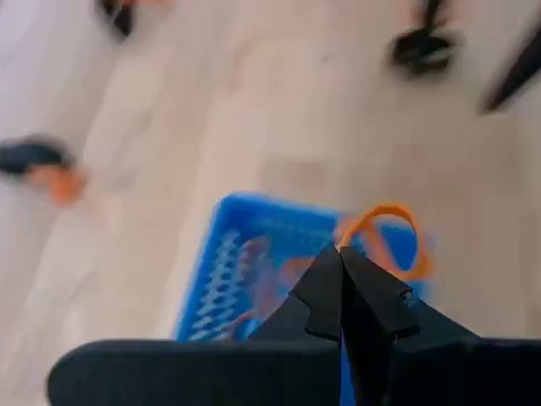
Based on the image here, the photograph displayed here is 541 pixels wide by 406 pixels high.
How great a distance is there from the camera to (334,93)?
29.1 cm

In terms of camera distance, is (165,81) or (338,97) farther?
(165,81)

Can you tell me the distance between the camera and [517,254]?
22.6cm

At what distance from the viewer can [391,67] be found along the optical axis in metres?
0.293

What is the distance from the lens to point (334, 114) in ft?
0.930

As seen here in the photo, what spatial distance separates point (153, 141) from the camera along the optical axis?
296 millimetres

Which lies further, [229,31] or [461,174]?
[229,31]

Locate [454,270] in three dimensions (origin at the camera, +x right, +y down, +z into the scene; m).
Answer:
(0.121, 0.044, 0.228)

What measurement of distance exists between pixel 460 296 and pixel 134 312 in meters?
0.212

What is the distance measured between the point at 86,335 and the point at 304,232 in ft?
0.521

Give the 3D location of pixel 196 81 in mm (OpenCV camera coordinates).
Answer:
(-61, -101, 312)

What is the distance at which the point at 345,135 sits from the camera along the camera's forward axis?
27.5 centimetres

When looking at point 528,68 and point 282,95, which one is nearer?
point 528,68

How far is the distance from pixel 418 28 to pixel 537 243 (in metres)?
0.184

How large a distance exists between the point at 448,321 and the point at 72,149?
1.021 feet

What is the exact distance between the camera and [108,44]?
1.114 feet

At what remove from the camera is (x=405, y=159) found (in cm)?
26.2

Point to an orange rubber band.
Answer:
(389, 236)
